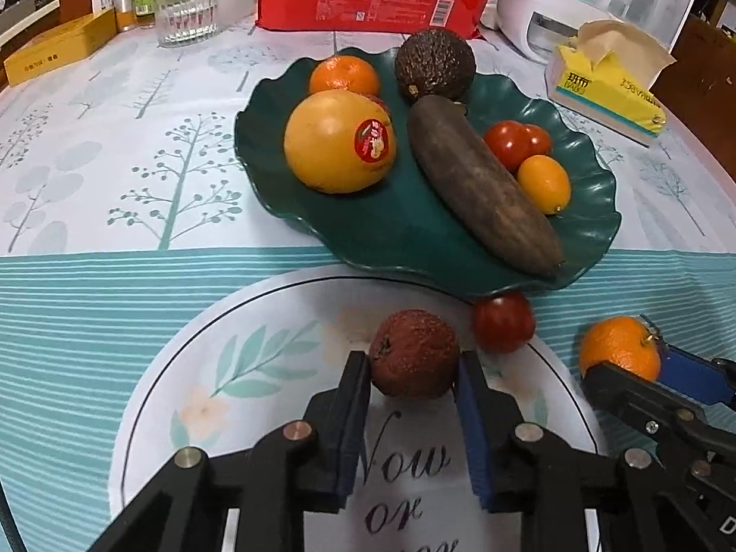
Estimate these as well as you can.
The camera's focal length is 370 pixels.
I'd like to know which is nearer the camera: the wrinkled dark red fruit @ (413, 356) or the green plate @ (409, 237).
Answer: wrinkled dark red fruit
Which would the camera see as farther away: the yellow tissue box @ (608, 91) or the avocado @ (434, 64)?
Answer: yellow tissue box
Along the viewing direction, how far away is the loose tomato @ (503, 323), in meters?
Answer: 0.139
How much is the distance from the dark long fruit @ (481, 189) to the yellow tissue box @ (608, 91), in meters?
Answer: 0.278
